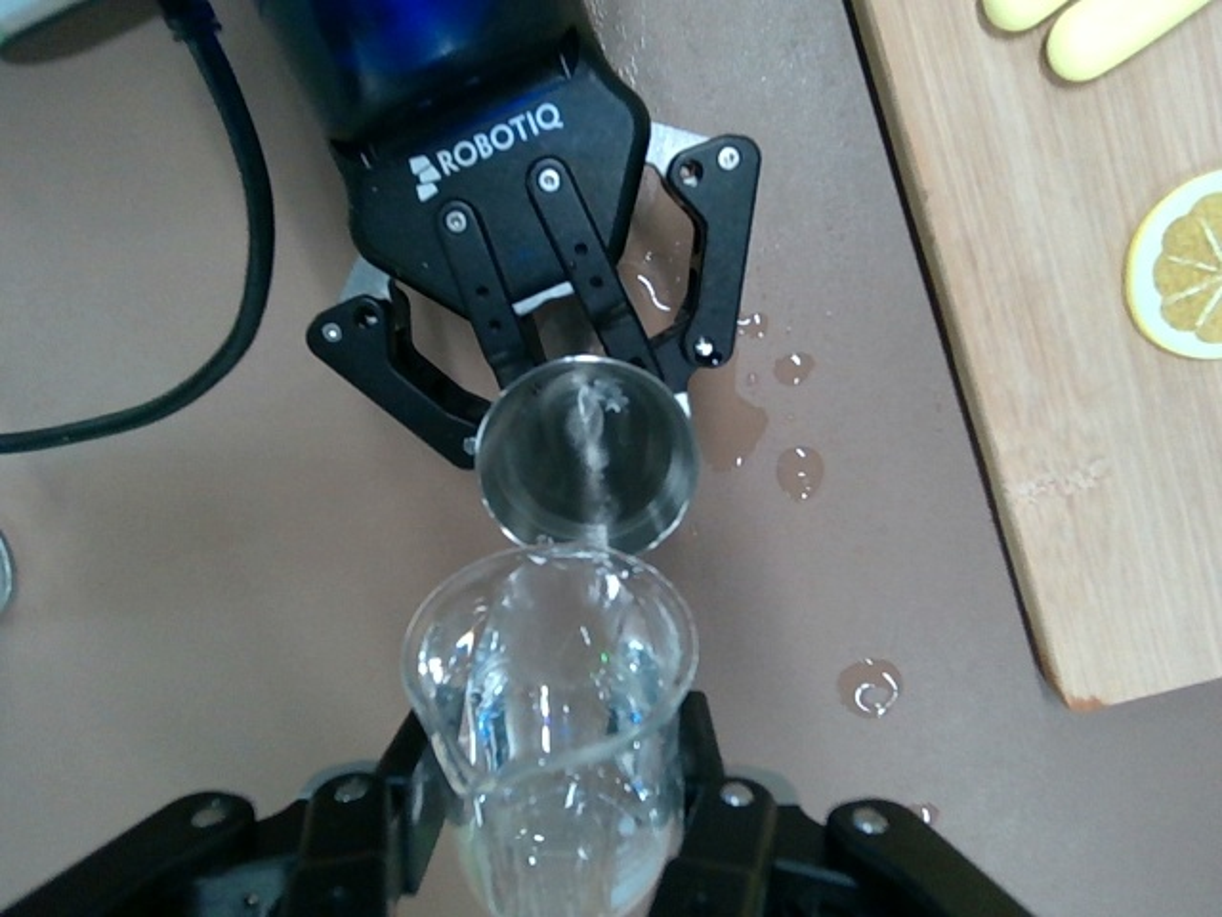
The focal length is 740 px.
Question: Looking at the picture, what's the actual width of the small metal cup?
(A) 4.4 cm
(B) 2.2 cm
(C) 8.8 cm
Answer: A

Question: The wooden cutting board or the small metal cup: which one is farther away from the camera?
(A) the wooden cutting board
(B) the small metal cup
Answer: A

